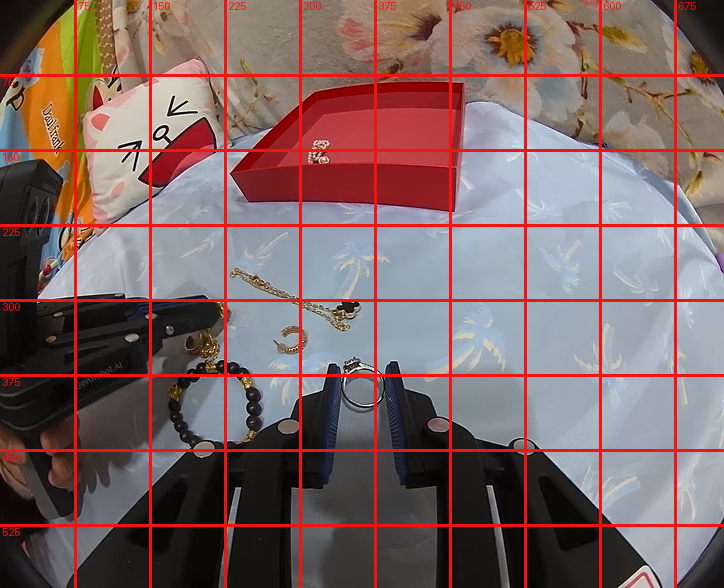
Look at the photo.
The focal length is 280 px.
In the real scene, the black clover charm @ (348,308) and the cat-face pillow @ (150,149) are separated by 574 mm, point to point.
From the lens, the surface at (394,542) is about 85 mm away.
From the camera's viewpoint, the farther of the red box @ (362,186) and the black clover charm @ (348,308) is the red box.
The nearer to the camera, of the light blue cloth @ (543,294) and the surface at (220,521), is the surface at (220,521).
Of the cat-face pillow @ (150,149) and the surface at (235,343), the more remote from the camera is the cat-face pillow @ (150,149).
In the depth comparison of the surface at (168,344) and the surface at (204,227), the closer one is the surface at (168,344).
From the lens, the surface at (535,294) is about 158 mm away.
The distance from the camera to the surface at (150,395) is 143 mm.
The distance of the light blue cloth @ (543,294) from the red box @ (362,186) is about 175 mm.
